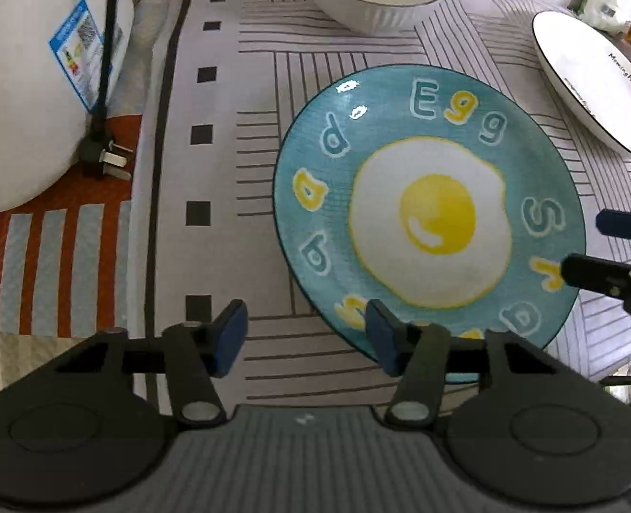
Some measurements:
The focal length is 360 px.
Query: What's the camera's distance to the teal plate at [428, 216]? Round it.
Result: 21 centimetres
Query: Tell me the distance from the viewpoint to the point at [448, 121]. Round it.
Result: 21 centimetres
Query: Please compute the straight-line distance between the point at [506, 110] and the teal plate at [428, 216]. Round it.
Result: 10 centimetres
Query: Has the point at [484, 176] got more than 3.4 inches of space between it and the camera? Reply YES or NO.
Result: YES
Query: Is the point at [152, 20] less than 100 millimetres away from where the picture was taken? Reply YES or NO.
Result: NO
